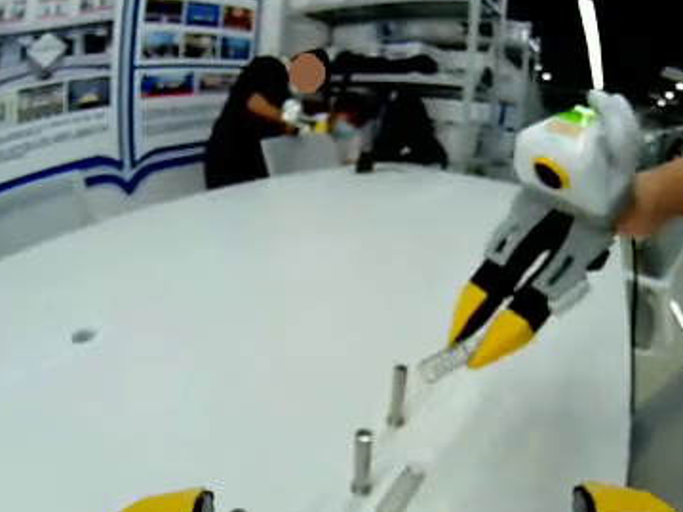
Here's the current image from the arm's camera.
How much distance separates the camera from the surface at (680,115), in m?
3.602 m
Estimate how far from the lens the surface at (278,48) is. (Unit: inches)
109.9 in
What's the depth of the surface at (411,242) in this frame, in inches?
31.2 in
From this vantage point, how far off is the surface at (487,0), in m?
2.058 m
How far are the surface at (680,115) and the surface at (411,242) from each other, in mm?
5346 mm
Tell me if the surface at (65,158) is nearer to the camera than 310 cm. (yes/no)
yes
